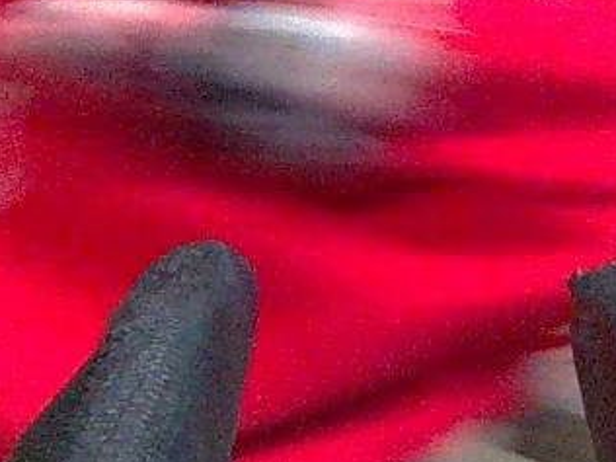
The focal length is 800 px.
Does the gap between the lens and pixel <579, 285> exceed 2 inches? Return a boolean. True
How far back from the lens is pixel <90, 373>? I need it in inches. About 3 inches
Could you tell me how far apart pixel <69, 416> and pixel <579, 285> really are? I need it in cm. About 6 centimeters
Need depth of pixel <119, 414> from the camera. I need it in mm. About 64 millimeters
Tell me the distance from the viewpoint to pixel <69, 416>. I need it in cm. About 6 centimeters
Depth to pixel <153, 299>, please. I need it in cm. About 8 centimeters
